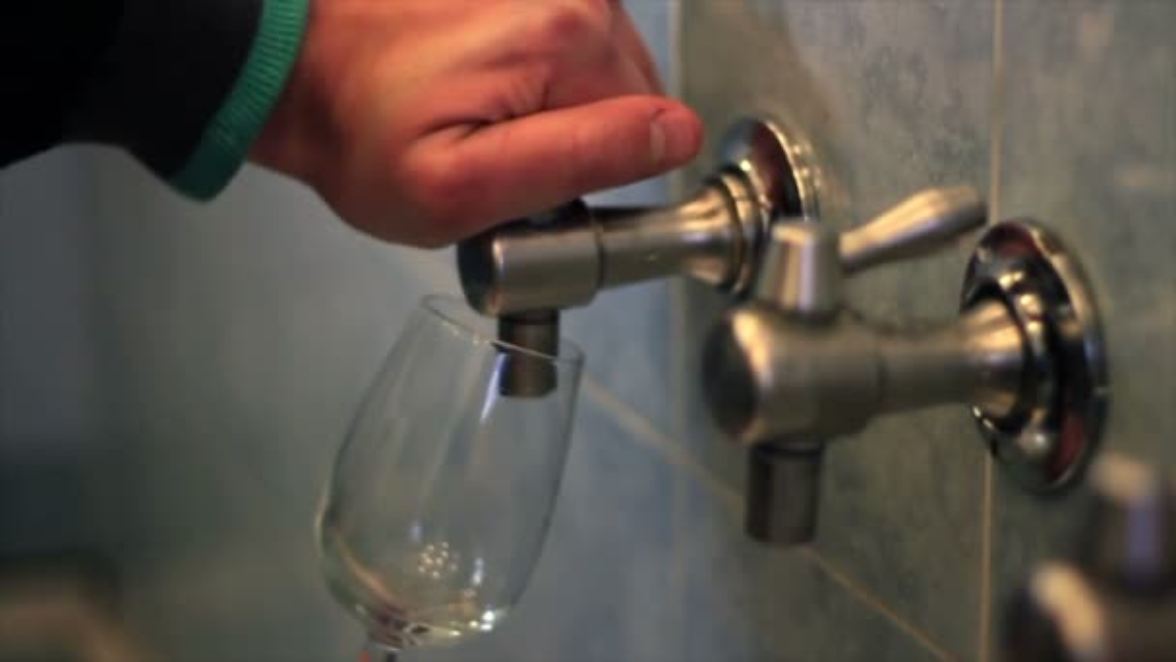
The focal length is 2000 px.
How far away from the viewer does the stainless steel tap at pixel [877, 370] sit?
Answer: 42.1 centimeters.
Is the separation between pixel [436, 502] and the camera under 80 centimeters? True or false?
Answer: True.
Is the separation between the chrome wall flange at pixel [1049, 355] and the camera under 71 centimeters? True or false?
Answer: True.
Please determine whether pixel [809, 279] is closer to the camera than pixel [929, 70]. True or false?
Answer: True.
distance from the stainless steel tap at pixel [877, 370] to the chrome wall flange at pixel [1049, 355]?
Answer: 5.7 centimeters.
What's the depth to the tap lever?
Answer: 43.3 centimeters.
